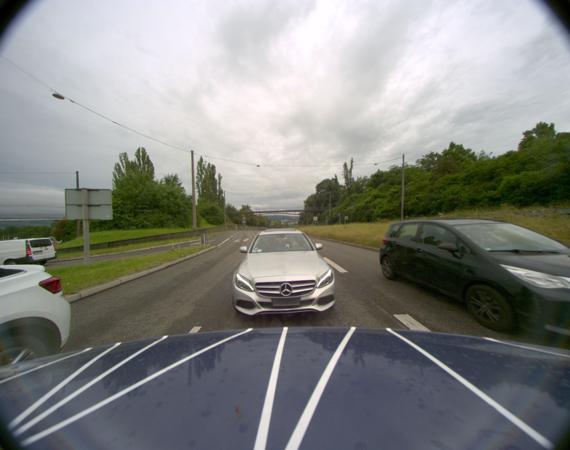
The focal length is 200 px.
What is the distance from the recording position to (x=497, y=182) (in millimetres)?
22297

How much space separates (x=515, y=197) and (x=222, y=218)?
54.0 meters

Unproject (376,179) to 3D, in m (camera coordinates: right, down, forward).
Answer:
(30.90, -16.49, 68.72)

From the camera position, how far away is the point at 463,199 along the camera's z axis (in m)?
24.8

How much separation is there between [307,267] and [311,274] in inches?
10.3

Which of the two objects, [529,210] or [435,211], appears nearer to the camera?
[529,210]

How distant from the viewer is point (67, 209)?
959cm

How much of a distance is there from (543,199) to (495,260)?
81.7ft

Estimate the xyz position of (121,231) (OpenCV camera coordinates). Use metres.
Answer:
(-18.81, 0.51, 22.92)

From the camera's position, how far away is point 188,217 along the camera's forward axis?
31.5m

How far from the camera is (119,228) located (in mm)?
26470

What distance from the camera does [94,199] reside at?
968 centimetres

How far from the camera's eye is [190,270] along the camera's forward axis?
8037 mm

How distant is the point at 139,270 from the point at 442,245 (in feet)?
30.4

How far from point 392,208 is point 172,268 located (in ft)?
124

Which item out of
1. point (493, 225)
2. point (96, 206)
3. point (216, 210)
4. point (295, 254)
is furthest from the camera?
point (216, 210)

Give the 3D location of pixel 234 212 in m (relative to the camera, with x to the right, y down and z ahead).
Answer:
(-19.19, -5.48, 74.44)

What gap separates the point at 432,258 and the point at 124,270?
9.90m

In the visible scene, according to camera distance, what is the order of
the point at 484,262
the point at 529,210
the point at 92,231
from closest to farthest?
the point at 484,262
the point at 529,210
the point at 92,231

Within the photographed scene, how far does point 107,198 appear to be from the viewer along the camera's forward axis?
976cm

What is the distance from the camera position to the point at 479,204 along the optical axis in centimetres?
2249

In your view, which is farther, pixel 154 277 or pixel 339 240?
pixel 339 240

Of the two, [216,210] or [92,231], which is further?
[216,210]
